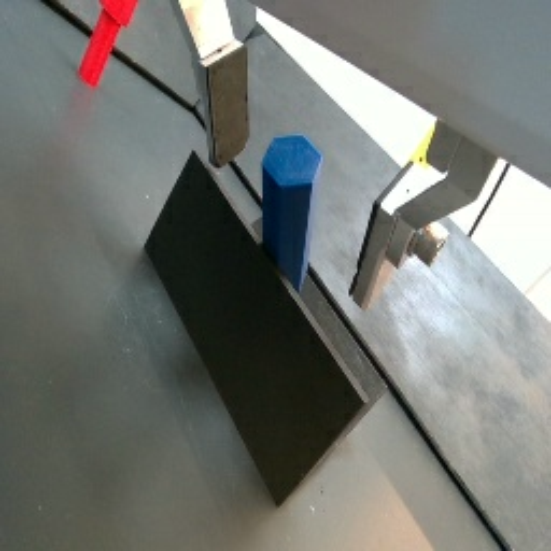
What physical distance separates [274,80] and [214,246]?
17.23 inches

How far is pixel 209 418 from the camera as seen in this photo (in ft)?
0.45

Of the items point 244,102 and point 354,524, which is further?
point 244,102

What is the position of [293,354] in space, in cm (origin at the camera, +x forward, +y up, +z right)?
(13.3, -2.3, 1.0)

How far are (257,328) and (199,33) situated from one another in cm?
12.1

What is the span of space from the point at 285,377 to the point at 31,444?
84 mm

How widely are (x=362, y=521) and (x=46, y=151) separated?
212 mm

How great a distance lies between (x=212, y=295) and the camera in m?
0.16

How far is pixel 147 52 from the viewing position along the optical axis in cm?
41.4

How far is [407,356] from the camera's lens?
345 mm

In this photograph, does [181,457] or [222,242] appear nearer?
[181,457]

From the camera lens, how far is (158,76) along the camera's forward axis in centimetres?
42.9

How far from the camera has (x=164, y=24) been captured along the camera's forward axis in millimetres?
433

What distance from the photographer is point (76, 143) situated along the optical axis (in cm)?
19.8

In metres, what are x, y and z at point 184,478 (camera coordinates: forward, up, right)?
(0.111, -0.050, -0.028)

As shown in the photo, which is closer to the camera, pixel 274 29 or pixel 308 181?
pixel 308 181

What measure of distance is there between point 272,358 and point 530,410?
0.32m

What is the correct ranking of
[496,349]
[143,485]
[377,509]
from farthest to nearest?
1. [496,349]
2. [377,509]
3. [143,485]

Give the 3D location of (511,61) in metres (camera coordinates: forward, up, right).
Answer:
(0.075, 0.037, 0.055)

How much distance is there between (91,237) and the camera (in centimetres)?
15.4

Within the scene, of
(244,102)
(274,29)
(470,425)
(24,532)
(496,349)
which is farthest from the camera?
(274,29)

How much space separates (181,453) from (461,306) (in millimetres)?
355

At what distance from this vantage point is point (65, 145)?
189 millimetres
